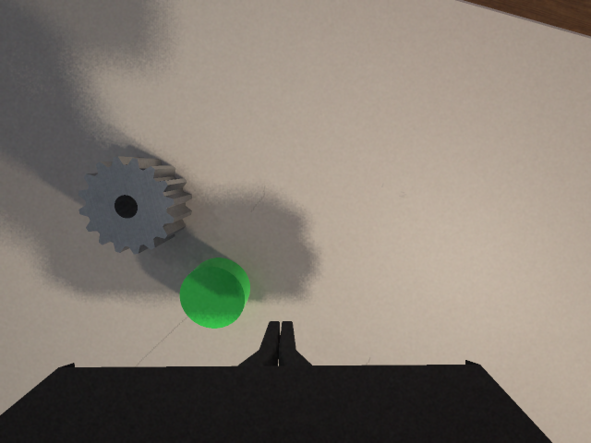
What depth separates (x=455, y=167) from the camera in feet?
0.54

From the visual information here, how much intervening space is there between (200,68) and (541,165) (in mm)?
182

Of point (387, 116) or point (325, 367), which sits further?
point (387, 116)

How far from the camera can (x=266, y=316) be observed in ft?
0.61

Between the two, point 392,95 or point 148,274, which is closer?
point 392,95

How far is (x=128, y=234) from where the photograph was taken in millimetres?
156

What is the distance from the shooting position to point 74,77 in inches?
6.54

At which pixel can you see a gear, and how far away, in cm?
[122, 208], 15.9 cm

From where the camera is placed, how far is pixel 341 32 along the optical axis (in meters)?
0.16

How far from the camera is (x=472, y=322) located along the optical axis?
0.18m

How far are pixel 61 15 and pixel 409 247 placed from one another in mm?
217

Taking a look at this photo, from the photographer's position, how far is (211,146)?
16.9cm

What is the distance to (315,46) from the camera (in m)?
0.16

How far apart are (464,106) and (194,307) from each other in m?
0.17

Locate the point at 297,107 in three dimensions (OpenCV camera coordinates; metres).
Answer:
(0.001, -0.059, 0.164)

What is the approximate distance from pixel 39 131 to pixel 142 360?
14.3cm

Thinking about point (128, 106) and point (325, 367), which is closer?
point (325, 367)

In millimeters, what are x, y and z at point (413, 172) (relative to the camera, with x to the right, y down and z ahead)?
(62, -26, 167)

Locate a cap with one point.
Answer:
(215, 293)
